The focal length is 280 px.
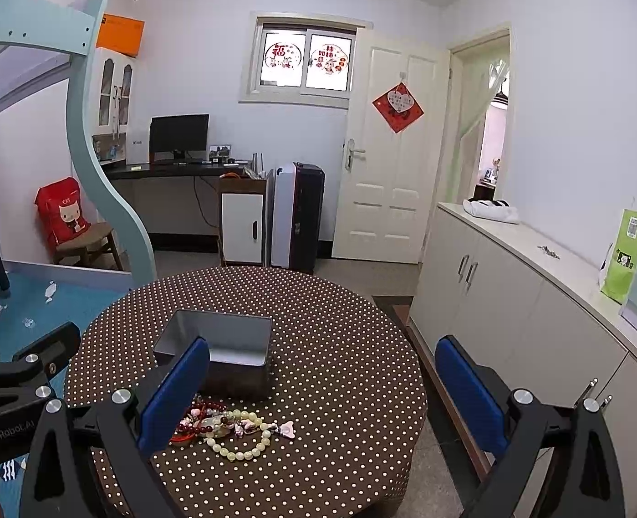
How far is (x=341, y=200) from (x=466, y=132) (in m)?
1.251

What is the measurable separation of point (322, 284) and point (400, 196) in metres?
1.886

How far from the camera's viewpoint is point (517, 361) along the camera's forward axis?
2.313ft

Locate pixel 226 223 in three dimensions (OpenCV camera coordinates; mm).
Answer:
(-587, -223, 1712)

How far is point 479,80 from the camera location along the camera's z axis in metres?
1.668

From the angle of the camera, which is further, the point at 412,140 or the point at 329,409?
the point at 412,140

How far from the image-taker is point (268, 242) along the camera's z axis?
192.5cm

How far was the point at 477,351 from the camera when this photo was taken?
3.054 feet

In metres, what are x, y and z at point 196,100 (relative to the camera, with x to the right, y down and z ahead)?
(-0.982, -1.267, 1.832)

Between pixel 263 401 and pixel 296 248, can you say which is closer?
pixel 263 401

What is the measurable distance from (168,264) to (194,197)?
0.597 m

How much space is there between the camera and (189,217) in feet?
7.418

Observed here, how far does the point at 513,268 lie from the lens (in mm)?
779

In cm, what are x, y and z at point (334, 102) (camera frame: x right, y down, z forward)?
(12.9, -126.2, 202.3)

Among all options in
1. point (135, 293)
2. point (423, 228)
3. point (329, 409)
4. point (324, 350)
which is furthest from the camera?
point (423, 228)

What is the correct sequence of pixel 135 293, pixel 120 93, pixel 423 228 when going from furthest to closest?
pixel 423 228 → pixel 120 93 → pixel 135 293

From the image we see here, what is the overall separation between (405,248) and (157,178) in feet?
7.512

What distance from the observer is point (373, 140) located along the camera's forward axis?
205.3 centimetres

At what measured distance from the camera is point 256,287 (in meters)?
0.564

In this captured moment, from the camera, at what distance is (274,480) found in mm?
215

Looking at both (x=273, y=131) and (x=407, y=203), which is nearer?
(x=273, y=131)

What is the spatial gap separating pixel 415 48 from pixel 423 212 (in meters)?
1.455

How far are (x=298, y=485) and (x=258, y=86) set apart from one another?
2465 mm
